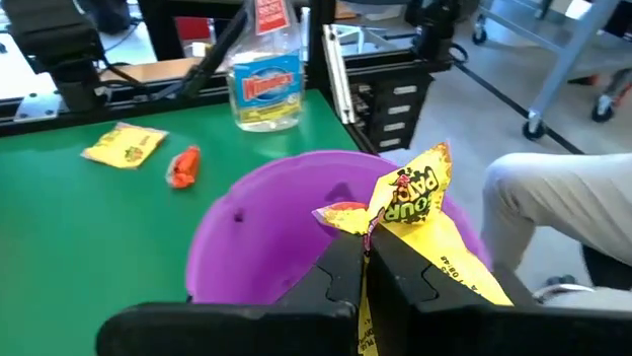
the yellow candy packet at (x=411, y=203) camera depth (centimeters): 10.5
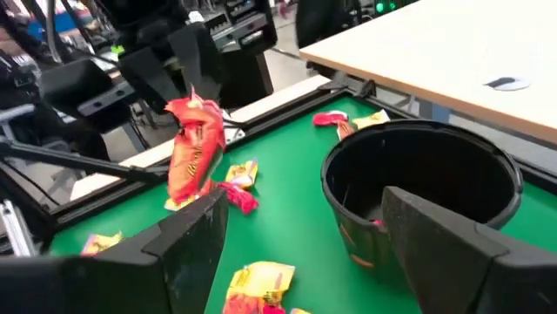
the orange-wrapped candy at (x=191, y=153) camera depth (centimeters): 17.5
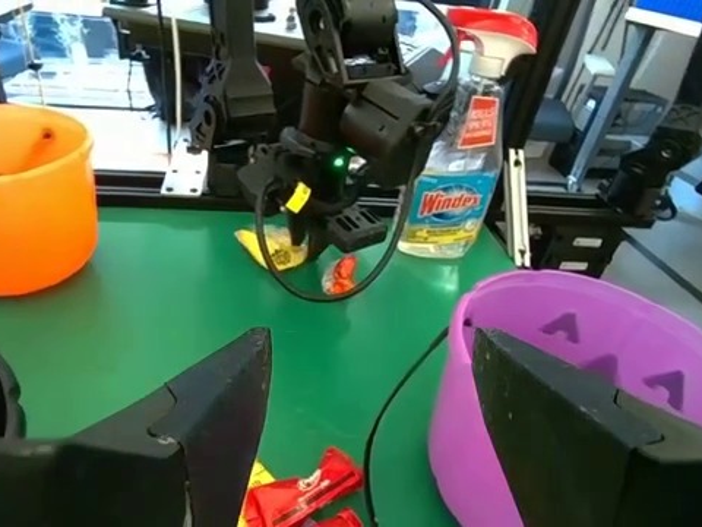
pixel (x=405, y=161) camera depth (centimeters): 38.6
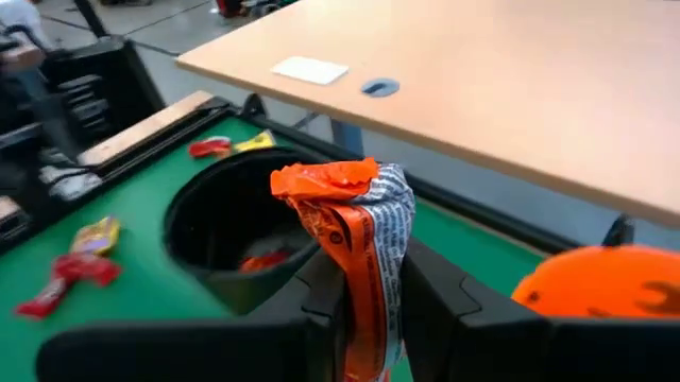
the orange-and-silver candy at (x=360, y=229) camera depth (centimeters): 8.0
